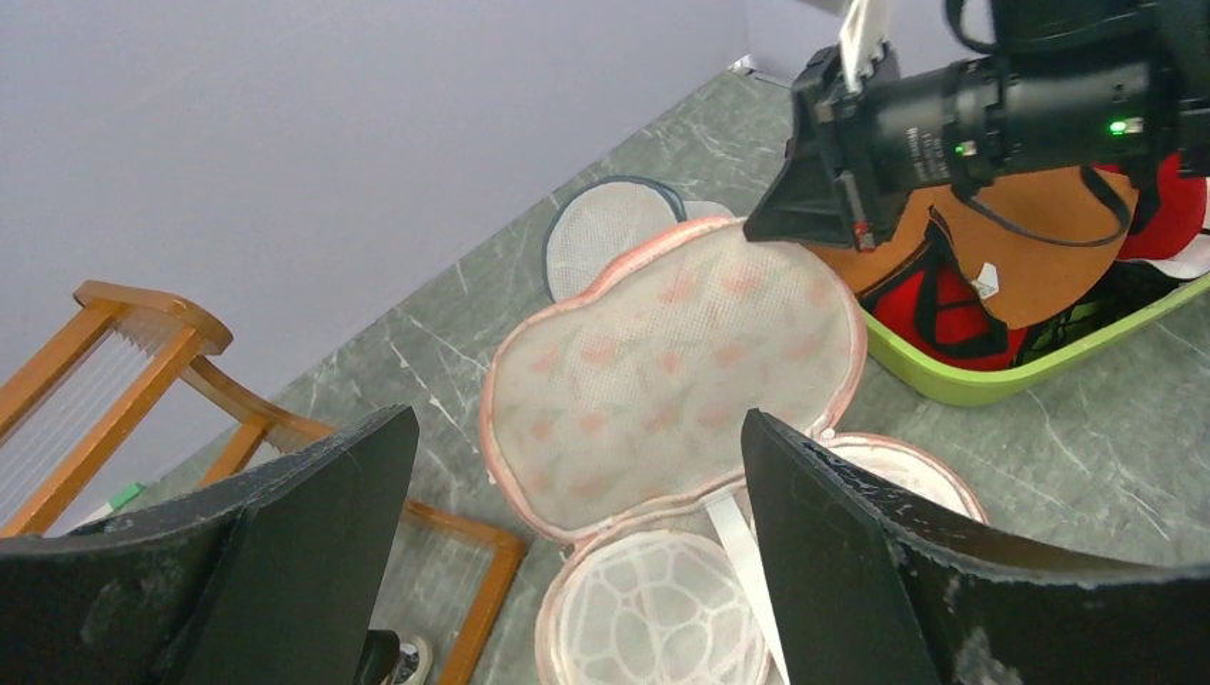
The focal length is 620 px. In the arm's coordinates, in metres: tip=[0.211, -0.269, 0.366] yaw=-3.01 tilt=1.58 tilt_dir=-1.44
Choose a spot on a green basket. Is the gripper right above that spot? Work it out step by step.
Green basket: at (955, 386)
Spot straight below the gripper: below the image
Error right in the image ~ 0.197 m
Error up in the image ~ 0.185 m
Image right, in the arm's axes = (cos(yaw), sin(yaw)) = (cos(-3.01), sin(-3.01)) = (-0.991, -0.131)
Image up, in the arm's axes = (-sin(yaw), cos(yaw)) = (0.131, -0.991)
Move = error right * image right + error up * image up = 0.197 * (-0.991, -0.131) + 0.185 * (0.131, -0.991) = (-0.171, -0.209) m
Goal = tip + move = (0.211, -0.269) + (-0.171, -0.209) = (0.040, -0.478) m
Length of the move = sqrt((-0.171)**2 + (-0.209)**2) = 0.270 m
Lined up (within 0.02 m)? 0.270 >= 0.02, so no
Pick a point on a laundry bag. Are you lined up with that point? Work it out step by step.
Laundry bag: at (712, 328)
Spot straight below the gripper: below the image
Error right in the image ~ 0.030 m
Error up in the image ~ 0.197 m
Image right, in the arm's axes = (cos(yaw), sin(yaw)) = (cos(-3.01), sin(-3.01)) = (-0.991, -0.131)
Image up, in the arm's axes = (-sin(yaw), cos(yaw)) = (0.131, -0.991)
Move = error right * image right + error up * image up = 0.030 * (-0.991, -0.131) + 0.197 * (0.131, -0.991) = (-0.004, -0.199) m
Goal = tip + move = (0.211, -0.269) + (-0.004, -0.199) = (0.207, -0.468) m
Length of the move = sqrt((-0.004)**2 + (-0.199)**2) = 0.199 m
Lined up (within 0.02 m)? 0.199 >= 0.02, so no
